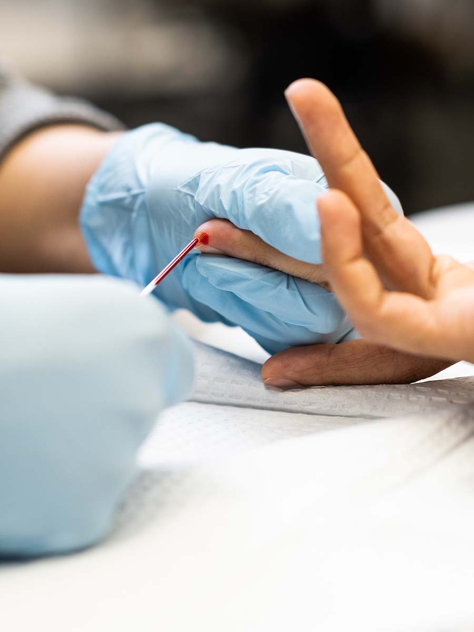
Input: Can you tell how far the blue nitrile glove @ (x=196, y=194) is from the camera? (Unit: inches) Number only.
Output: 15
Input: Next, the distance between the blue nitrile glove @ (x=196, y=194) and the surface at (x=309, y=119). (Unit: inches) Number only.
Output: 3
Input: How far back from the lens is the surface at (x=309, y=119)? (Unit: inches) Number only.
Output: 13
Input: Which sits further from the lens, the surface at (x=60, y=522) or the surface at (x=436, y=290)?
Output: surface at (x=436, y=290)
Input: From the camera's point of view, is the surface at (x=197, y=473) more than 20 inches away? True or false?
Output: False.
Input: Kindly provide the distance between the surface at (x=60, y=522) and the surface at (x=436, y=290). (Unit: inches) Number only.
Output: 5
